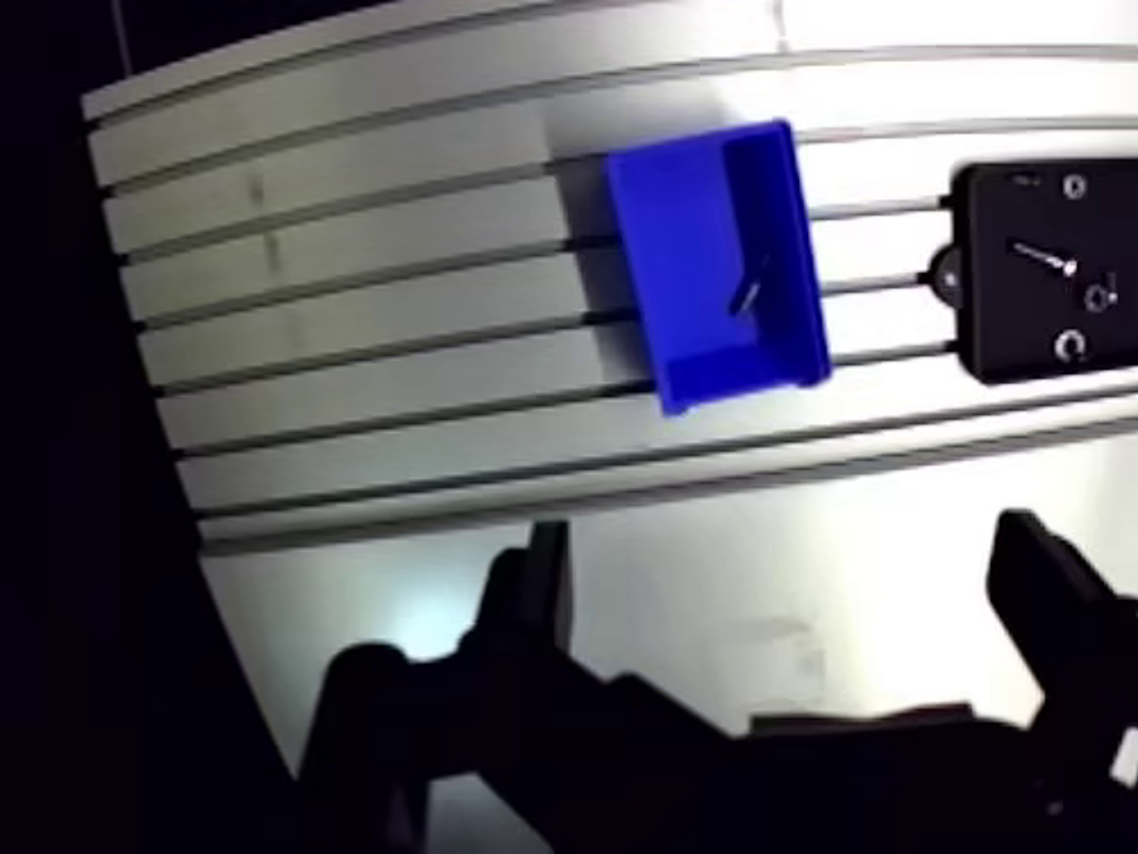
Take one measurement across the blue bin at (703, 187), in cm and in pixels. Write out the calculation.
Physical size ≈ 16.0 cm
Opposite edges: (696, 138), (747, 392)
Apparent size = √((747 - 696)² + (392 - 138)²) = 259 px
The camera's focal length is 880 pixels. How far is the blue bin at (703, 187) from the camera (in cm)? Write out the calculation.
Depth = focal length · physical size / apparent size = 880 · 16.0 / 259 = 54.4 cm
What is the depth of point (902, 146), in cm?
51.7
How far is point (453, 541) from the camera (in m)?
0.603
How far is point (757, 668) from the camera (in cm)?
65.1
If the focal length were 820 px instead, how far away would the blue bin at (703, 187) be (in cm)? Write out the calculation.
Depth = focal length · physical size / apparent size = 820 · 16.0 / 259 = 50.7 cm
